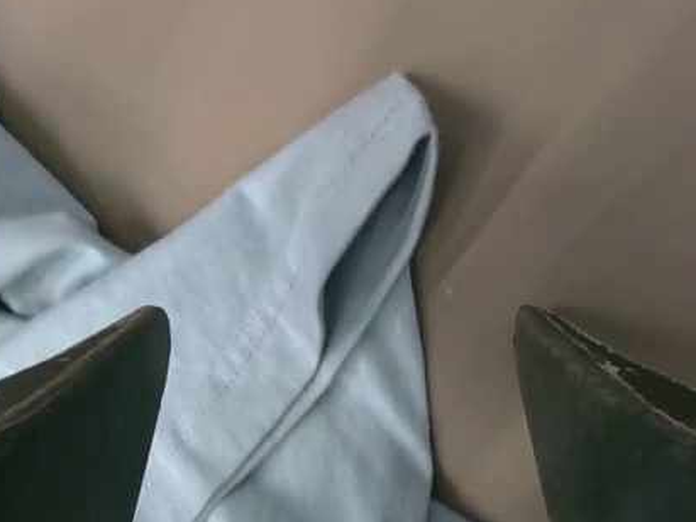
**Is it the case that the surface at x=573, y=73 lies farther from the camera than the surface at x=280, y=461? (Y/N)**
N.

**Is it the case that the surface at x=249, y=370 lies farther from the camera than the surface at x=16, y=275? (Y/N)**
N.

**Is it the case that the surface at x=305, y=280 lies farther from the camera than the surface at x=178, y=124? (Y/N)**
N.

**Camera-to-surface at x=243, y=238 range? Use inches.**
Around 7.2 inches.

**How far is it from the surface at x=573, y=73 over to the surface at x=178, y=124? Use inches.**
Around 4.7 inches.

